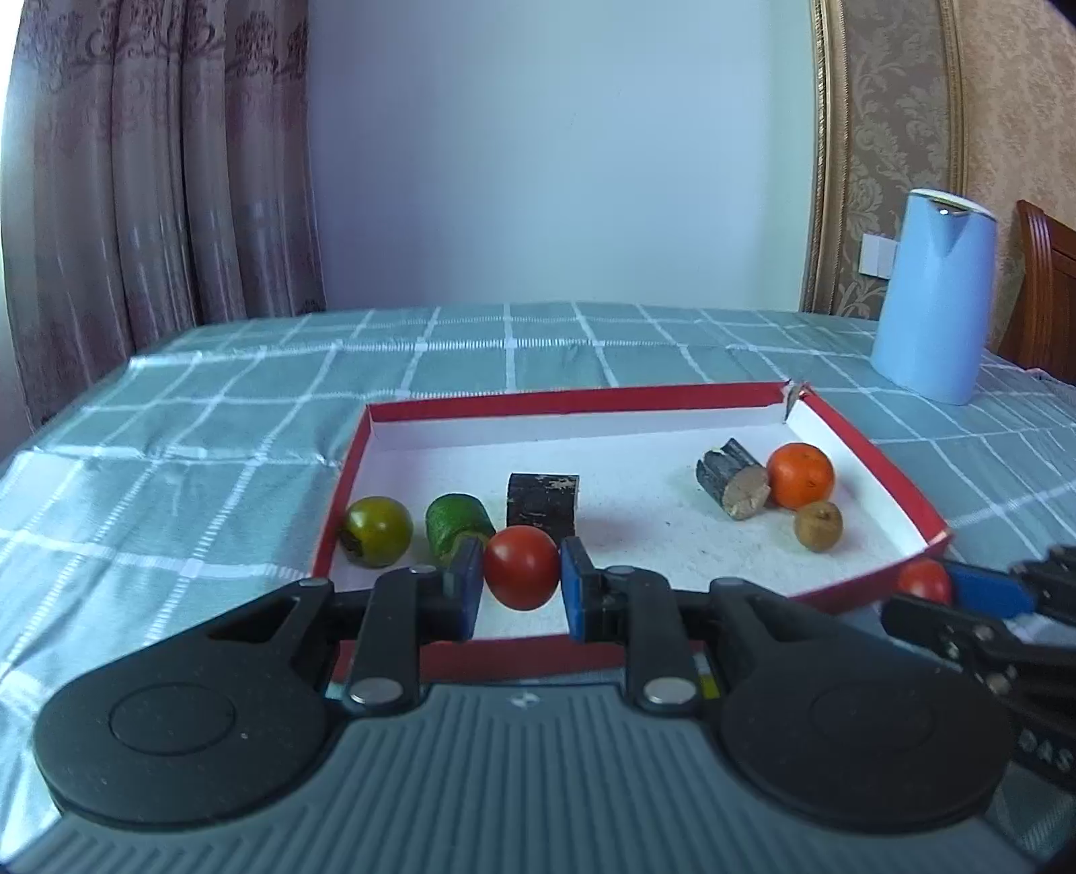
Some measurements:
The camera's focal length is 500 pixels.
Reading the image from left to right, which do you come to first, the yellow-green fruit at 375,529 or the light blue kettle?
the yellow-green fruit
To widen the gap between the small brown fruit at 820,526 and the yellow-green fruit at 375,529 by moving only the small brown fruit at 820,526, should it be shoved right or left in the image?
right
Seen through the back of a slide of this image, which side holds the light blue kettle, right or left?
left
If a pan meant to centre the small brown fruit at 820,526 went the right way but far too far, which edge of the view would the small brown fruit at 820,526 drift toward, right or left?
left
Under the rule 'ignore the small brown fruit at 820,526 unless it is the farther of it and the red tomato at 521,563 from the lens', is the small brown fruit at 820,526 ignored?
no
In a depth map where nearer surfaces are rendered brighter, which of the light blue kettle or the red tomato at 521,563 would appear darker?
the light blue kettle
